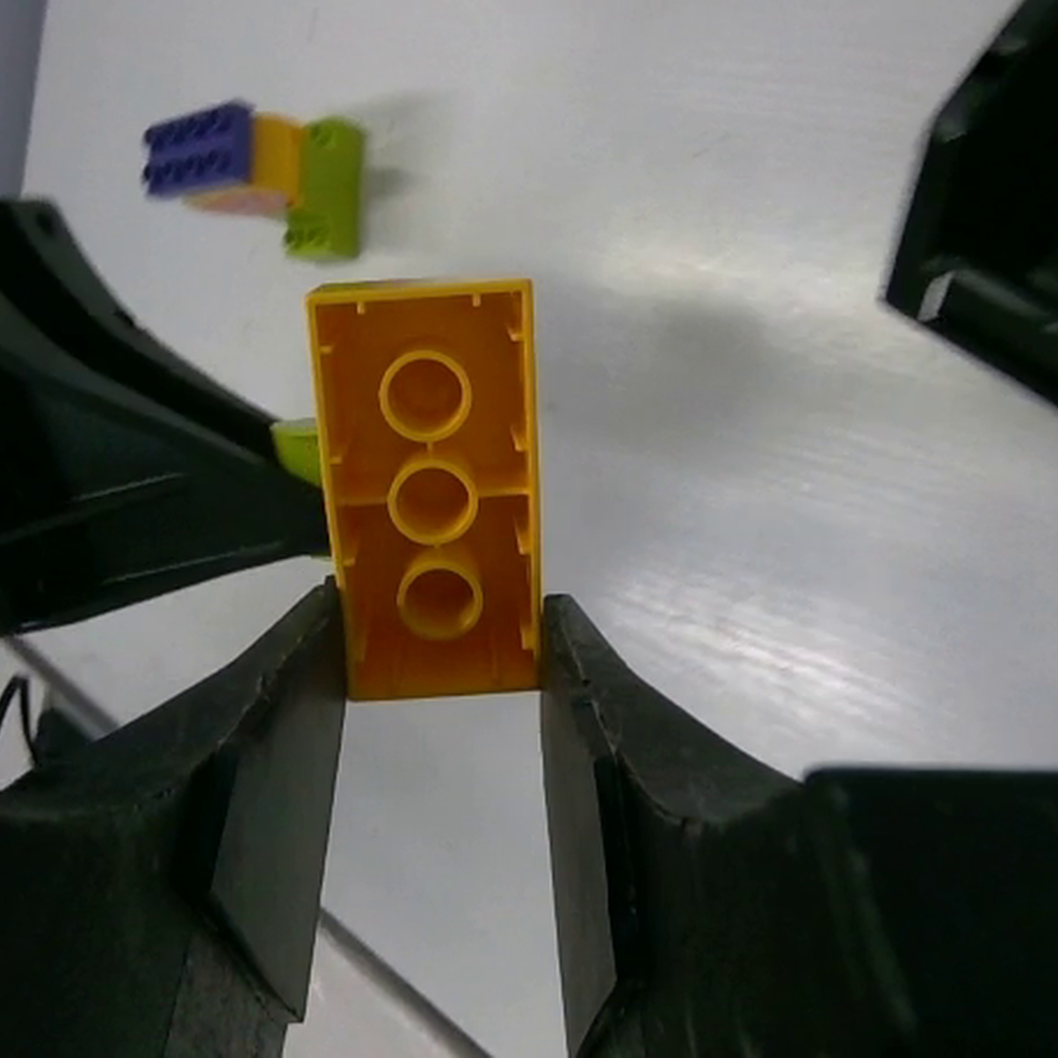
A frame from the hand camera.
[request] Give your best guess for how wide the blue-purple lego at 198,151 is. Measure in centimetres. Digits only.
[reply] 3.2
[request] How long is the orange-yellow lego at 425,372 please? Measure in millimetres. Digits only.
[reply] 62
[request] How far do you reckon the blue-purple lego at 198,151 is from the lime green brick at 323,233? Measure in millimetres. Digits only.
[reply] 69
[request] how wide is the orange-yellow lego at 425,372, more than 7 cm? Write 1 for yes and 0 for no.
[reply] 0
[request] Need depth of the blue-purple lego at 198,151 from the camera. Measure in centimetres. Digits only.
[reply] 37.5
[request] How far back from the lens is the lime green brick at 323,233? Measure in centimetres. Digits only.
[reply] 42.5
